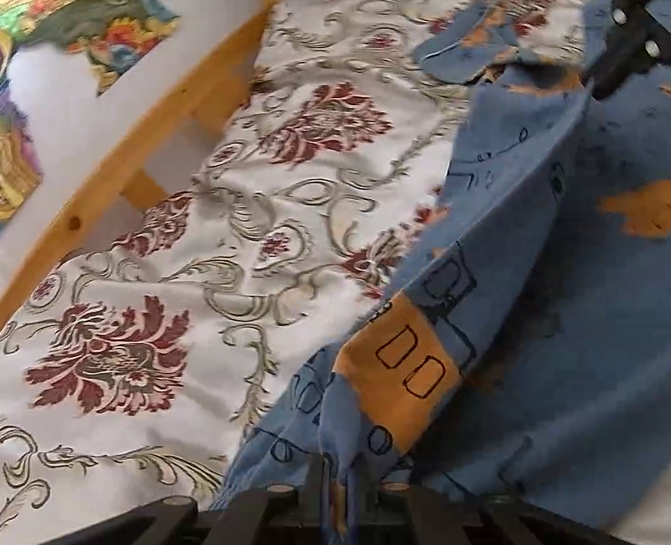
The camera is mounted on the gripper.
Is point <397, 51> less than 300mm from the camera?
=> nope
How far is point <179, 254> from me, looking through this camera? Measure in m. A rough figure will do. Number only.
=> 0.55
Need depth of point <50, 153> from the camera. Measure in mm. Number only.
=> 650
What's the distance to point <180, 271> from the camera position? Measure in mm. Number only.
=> 519
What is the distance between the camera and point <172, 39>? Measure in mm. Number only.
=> 791
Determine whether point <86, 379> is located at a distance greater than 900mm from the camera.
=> nope
